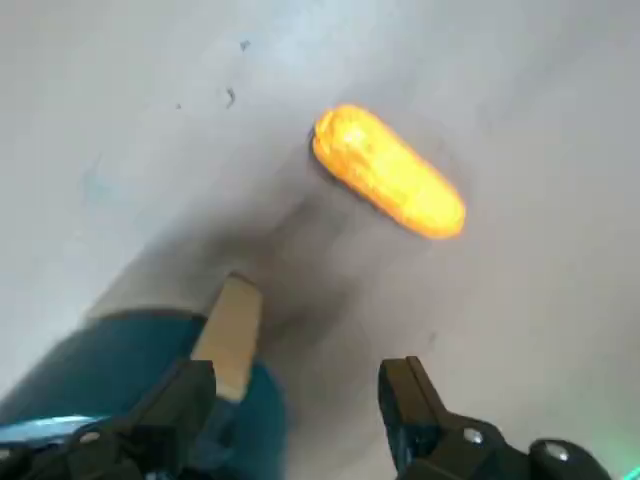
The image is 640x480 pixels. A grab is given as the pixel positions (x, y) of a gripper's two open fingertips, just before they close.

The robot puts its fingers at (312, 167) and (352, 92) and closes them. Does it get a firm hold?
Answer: No

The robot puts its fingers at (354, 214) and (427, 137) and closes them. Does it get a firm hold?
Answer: Yes

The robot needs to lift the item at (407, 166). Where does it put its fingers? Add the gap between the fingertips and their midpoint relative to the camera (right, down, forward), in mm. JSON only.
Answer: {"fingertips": [[359, 210], [419, 138]], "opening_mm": 67, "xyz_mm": [49, -51, 288]}

